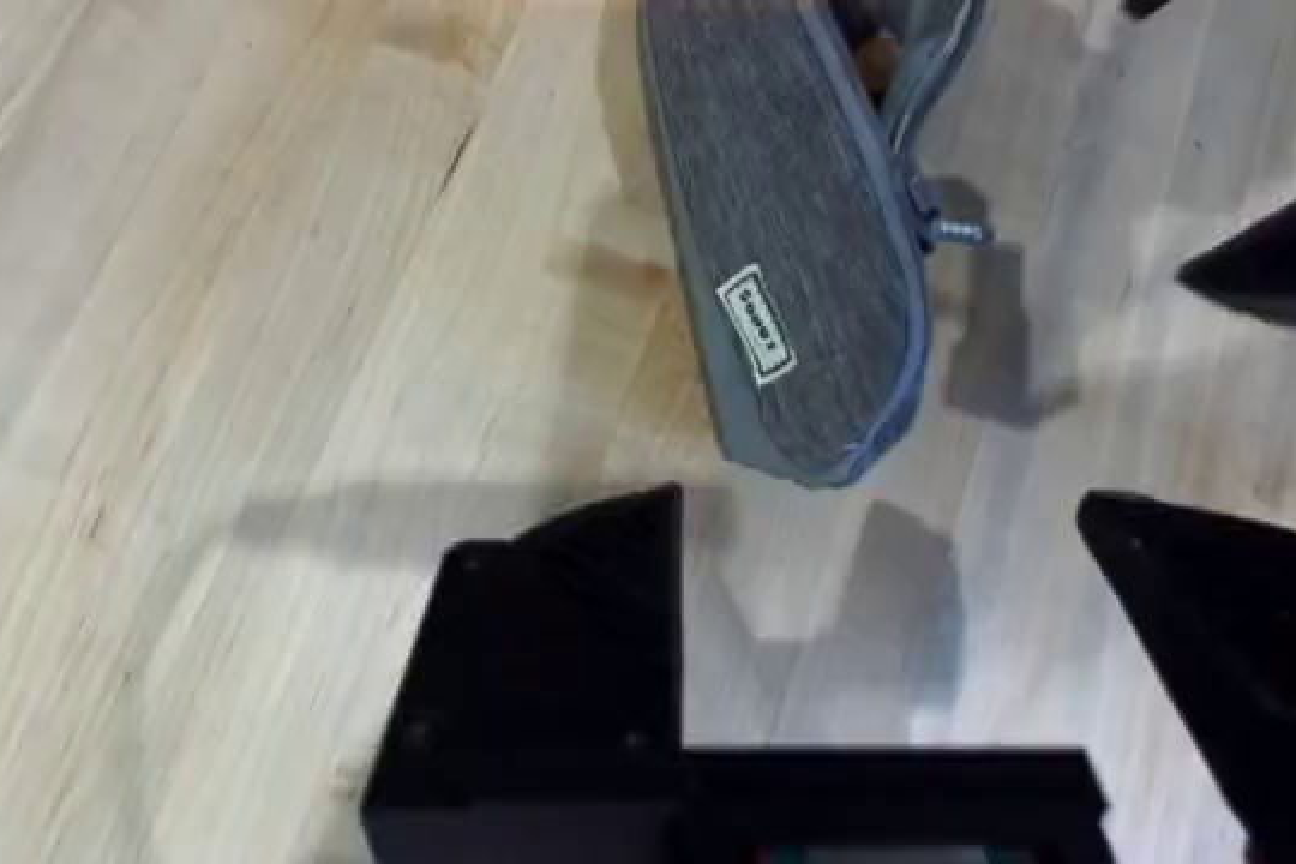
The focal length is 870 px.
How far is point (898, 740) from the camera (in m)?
0.321
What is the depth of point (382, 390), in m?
0.308
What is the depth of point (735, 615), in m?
0.318
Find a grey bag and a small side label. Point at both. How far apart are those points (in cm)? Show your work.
Grey bag: at (802, 212), depth ≈ 27.1 cm
Small side label: at (745, 298), depth ≈ 29.4 cm
Gap in the image plane ≈ 2.8 cm
Depth gap = 29.4 − 27.1 = 2.3 cm
Distance = √(gap in the image plane² + depth gap²) = √(2.8² + 2.3²) = 3.6 cm
